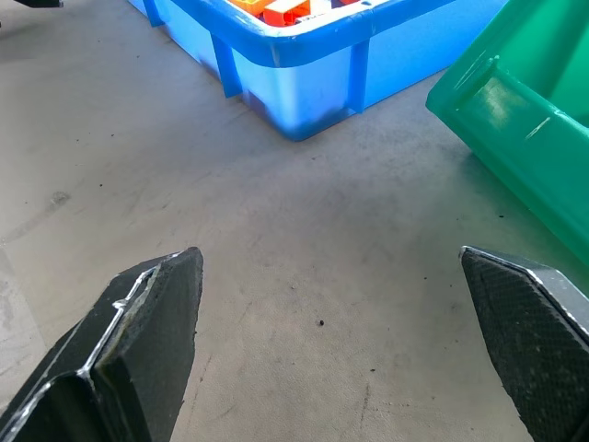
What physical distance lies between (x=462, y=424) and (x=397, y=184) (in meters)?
0.118

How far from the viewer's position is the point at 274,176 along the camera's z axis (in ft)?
0.693

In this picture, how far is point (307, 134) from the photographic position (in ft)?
0.742

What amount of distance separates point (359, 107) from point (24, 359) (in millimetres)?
216

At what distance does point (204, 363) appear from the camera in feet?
0.498

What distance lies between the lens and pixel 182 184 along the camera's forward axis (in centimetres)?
21.1

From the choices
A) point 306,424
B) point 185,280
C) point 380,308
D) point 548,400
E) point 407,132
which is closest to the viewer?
point 548,400

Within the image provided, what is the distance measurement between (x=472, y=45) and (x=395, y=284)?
122 mm

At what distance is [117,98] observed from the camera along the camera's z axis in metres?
0.267

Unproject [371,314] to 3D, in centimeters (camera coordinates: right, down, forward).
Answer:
(3.6, 4.1, 15.9)

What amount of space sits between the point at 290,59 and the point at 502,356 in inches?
5.91

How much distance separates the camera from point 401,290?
0.540ft

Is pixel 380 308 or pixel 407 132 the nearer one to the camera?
pixel 380 308

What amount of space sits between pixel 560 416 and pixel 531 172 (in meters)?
0.123

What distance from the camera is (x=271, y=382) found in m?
0.146

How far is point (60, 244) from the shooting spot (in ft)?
0.621

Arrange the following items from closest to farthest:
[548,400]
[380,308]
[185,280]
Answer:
[548,400]
[185,280]
[380,308]

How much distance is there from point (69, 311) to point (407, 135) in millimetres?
208

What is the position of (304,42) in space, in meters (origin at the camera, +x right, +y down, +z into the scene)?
(0.007, -0.084, 0.169)

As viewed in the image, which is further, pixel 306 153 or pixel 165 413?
pixel 306 153

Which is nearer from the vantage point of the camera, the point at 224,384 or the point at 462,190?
the point at 224,384

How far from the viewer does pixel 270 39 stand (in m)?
0.167

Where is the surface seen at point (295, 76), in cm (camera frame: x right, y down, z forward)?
(0.3, -7.5, 18.8)
